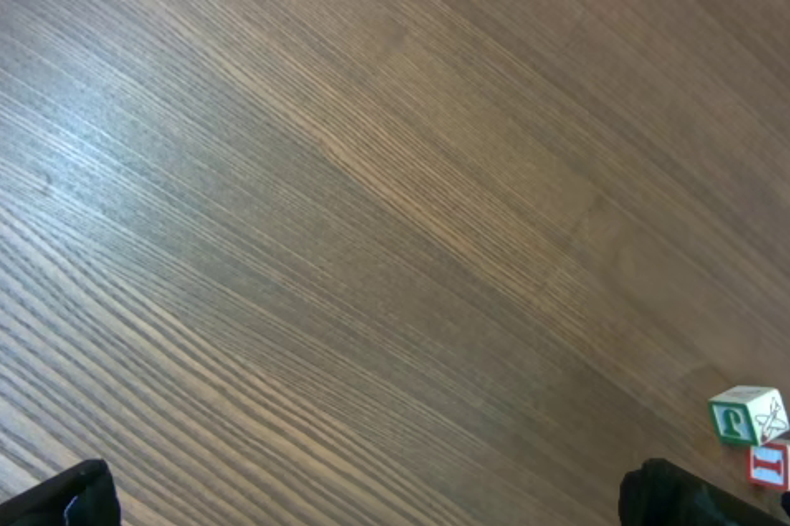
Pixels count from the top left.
the airplane cube at column 749, row 416 left/right of gripper: right
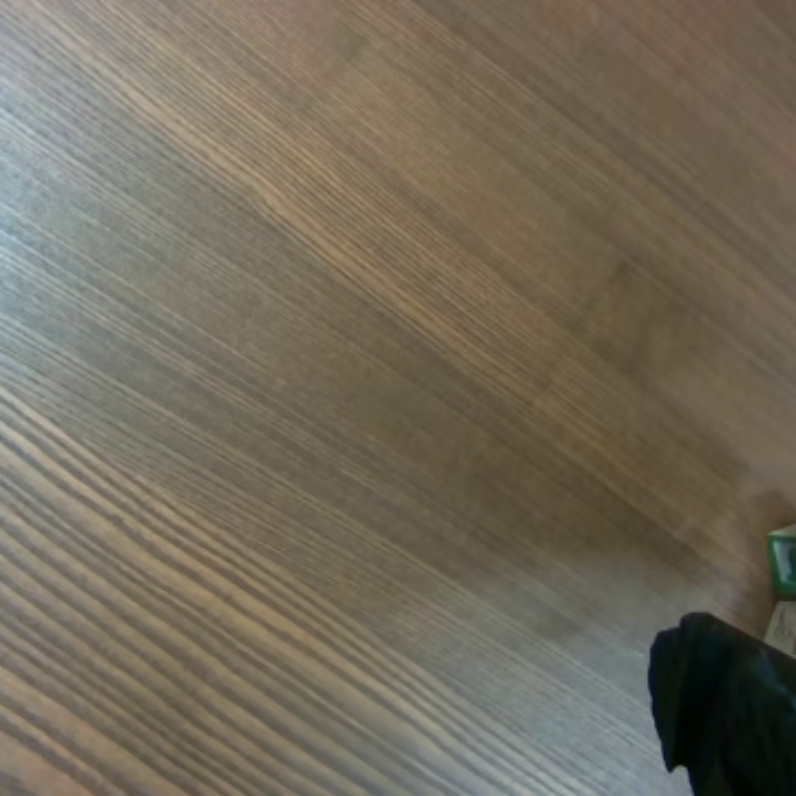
the white-and-green cube at column 790, row 545 left/right of gripper: right
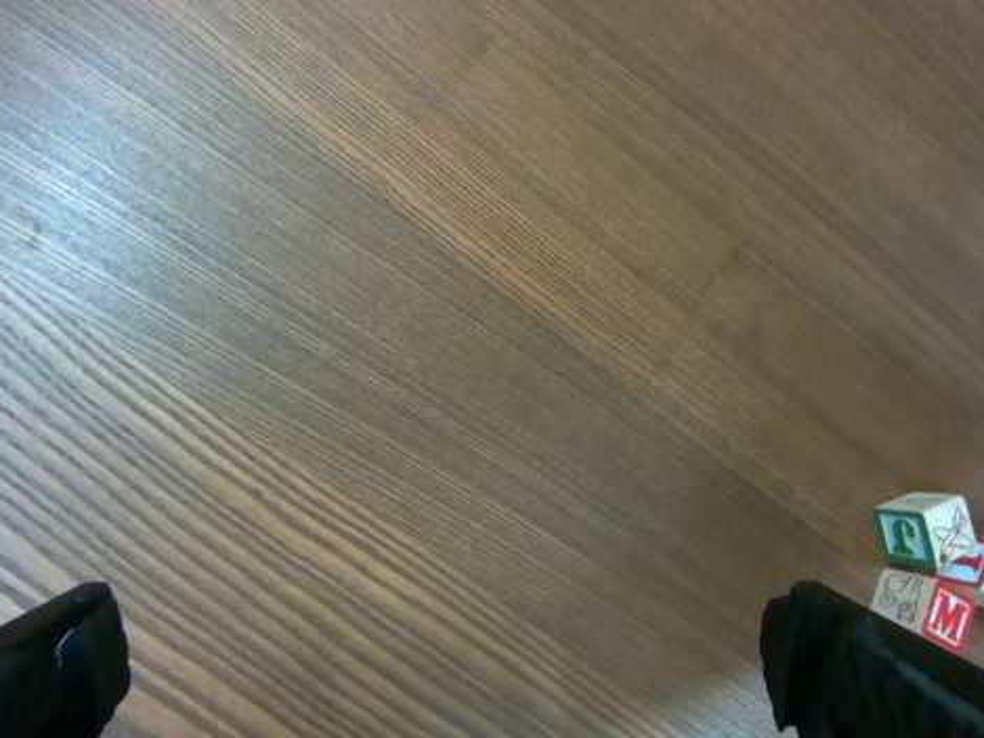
the red-lettered cube at column 922, row 600 left/right of gripper: right
